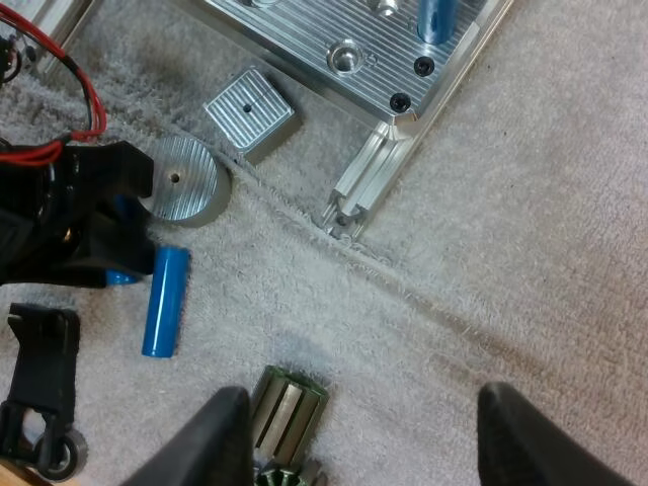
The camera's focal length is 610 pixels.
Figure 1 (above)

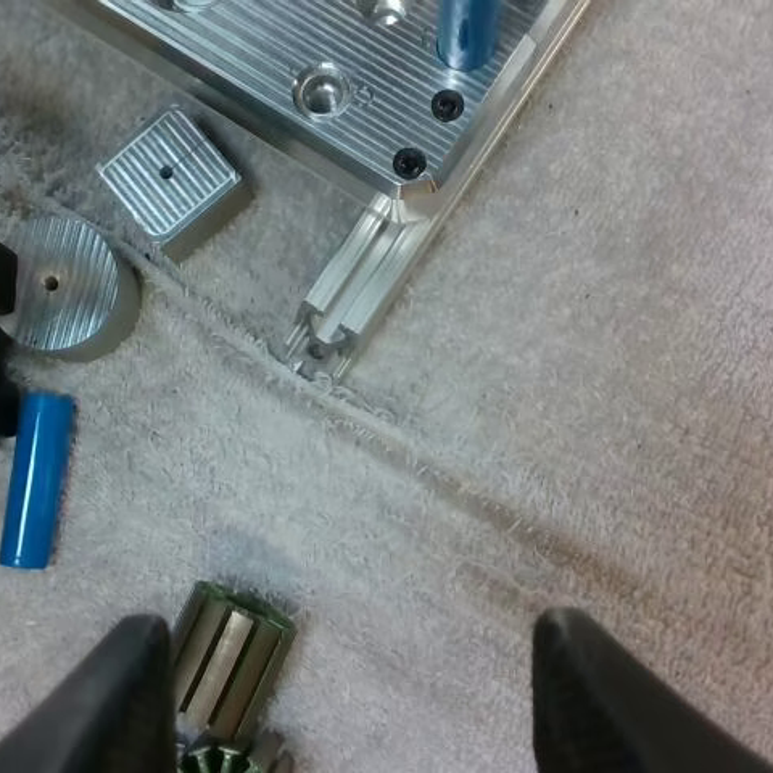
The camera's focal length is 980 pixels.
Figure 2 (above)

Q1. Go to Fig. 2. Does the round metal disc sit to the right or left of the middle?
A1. left

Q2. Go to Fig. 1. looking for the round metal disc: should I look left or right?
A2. left

